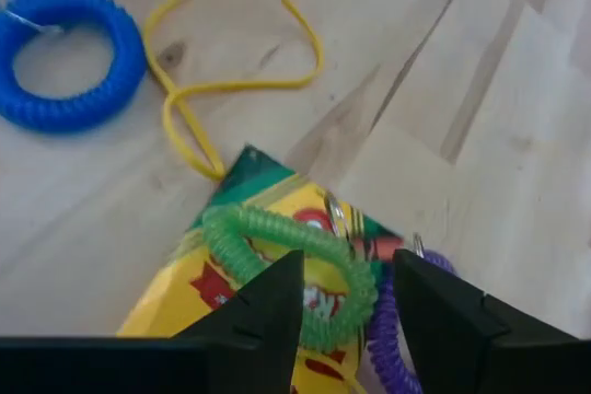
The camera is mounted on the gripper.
Question: I want to touch the yellow-and-green crayon box at (203,286). How should I move, in my own frame in centimeters? A rough figure will do.
Answer: 5 centimetres to the left / 1 centimetre down / 0 centimetres back

